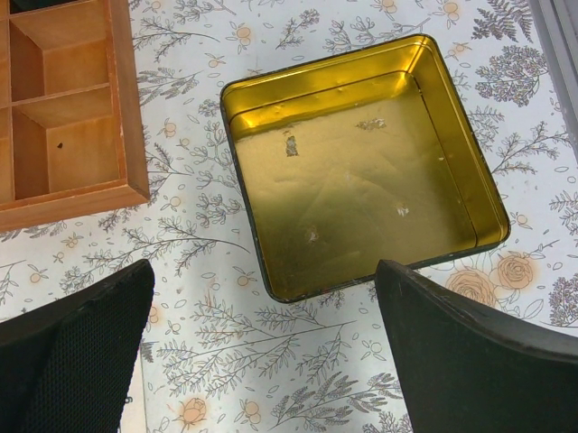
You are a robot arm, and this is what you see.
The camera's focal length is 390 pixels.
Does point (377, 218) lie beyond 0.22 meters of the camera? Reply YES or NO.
YES
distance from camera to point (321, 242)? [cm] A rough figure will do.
about 32 centimeters
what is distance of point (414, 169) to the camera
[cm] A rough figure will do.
about 33 centimeters
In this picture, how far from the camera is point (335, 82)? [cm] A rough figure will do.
about 33 centimeters
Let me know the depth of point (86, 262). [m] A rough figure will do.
about 0.32 meters
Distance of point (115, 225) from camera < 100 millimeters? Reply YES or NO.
NO
